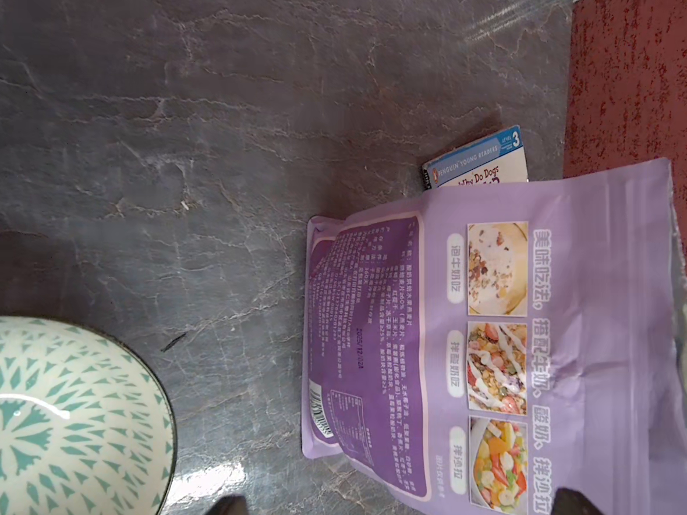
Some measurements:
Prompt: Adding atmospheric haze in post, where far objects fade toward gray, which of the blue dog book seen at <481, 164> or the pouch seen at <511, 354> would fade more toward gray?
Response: The blue dog book

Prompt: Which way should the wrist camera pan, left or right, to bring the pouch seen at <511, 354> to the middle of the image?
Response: Right

